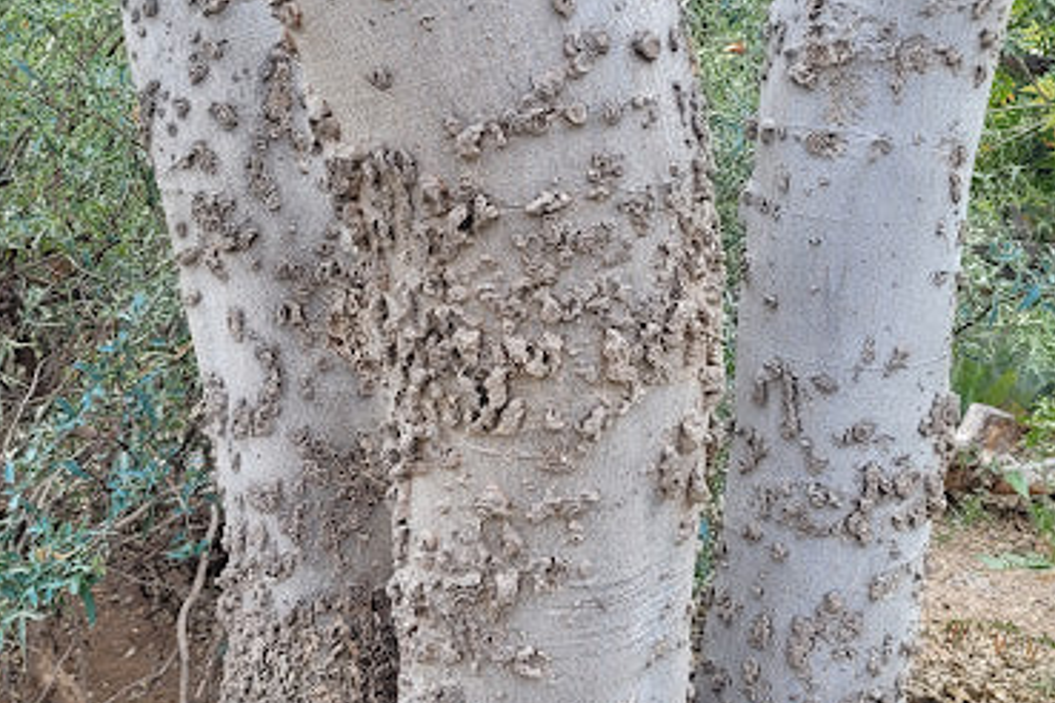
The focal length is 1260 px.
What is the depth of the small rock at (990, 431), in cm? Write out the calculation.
Edges: (954, 432), (1020, 432)
Real size: about 29.1 cm
Size in pixels = 1020 - 954 = 66 px
Distance from the camera = focal length * real size / size in pixels = 1260 * 29.1 / 66 = 555.5 cm
